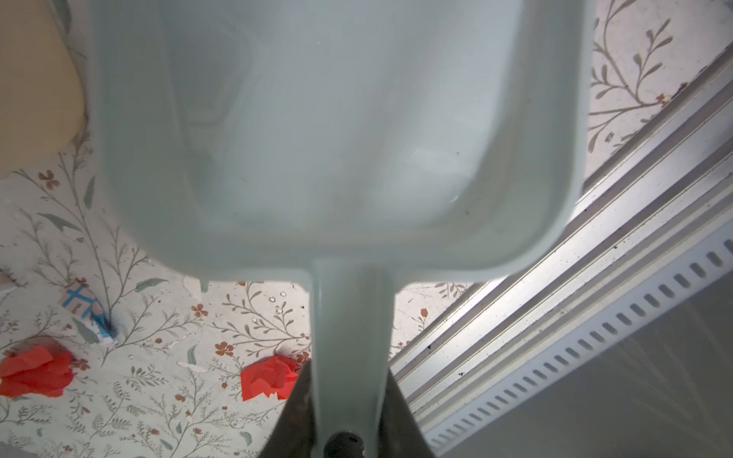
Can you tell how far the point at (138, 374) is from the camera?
10.7 inches.
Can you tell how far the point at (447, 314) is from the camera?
8.5 inches.
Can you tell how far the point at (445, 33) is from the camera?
3.4 inches.
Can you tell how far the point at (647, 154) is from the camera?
6.2 inches.
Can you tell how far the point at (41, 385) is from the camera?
10.1 inches.
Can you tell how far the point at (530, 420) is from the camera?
10.3 inches.
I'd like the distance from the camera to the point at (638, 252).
7.2 inches.
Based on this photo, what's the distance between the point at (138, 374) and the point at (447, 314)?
12.6 inches.
